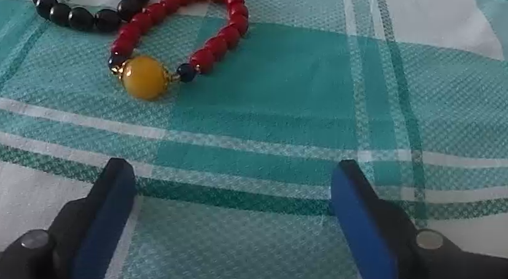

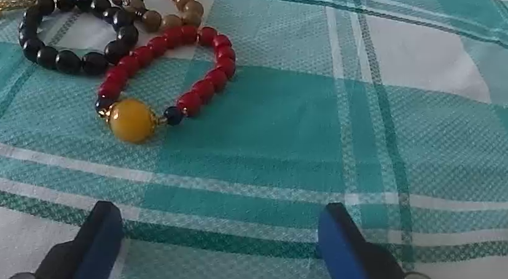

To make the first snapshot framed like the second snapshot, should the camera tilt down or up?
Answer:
Up.
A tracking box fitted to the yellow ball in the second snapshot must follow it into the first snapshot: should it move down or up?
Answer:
Up.
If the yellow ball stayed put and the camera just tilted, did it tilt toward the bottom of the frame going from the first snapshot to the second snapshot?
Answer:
No.
